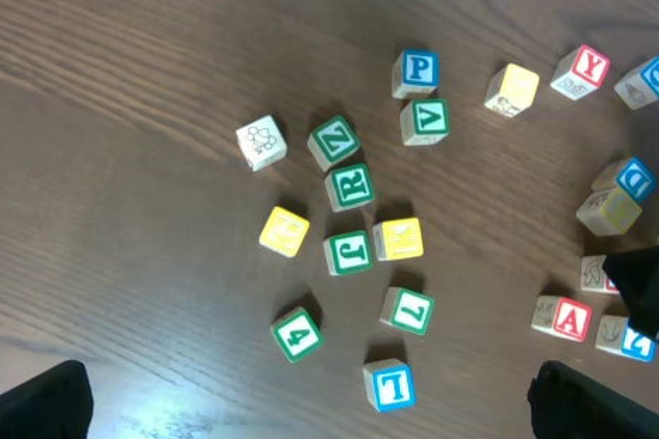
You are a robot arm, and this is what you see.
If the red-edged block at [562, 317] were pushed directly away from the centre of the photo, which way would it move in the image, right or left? Right.
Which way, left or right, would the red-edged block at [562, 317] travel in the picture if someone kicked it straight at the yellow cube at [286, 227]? Left.
